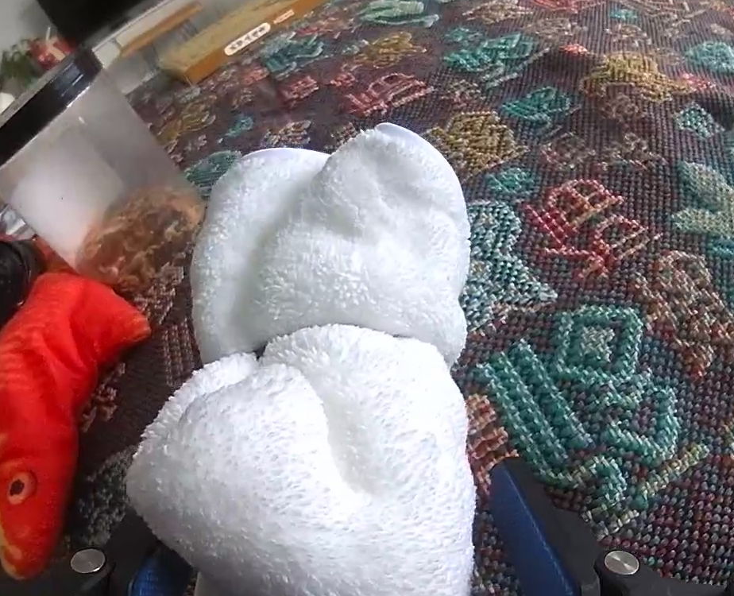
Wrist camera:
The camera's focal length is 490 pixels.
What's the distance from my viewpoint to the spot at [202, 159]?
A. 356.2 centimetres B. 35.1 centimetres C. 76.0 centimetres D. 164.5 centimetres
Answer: B
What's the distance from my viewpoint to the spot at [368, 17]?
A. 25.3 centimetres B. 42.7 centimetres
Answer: B
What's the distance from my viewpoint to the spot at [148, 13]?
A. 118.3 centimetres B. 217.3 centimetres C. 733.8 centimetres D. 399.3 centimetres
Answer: B
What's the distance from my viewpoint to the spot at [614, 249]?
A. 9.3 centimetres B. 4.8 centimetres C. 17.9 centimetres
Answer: C
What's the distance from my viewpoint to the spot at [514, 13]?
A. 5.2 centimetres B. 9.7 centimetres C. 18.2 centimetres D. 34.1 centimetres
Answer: D
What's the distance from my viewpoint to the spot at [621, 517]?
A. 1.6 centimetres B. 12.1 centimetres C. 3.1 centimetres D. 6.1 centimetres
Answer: B
